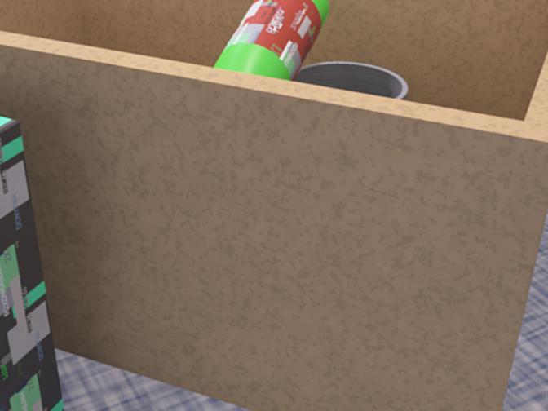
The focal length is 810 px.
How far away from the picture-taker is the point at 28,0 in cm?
56.7

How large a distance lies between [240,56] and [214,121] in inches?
4.54

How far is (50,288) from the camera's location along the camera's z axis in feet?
1.360

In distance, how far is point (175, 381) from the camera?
0.412m

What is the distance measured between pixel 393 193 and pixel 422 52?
0.252 meters

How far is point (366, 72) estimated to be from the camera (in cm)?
50.8

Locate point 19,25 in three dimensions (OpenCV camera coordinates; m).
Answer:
(-0.176, -0.125, 0.564)

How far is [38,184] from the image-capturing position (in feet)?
1.255

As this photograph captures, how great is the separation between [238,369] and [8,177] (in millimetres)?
152

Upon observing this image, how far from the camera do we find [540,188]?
28.8 cm

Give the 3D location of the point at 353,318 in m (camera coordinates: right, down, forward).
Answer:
(0.034, 0.048, 0.348)

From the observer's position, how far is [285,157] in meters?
0.323

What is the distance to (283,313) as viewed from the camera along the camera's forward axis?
1.188 feet

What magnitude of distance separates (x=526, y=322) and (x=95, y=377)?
0.241 m

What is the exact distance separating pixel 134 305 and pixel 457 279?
0.162 m

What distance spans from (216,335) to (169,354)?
34 mm

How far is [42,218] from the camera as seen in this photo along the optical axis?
39.3 cm

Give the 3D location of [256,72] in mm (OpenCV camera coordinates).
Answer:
(-9, -70, 430)
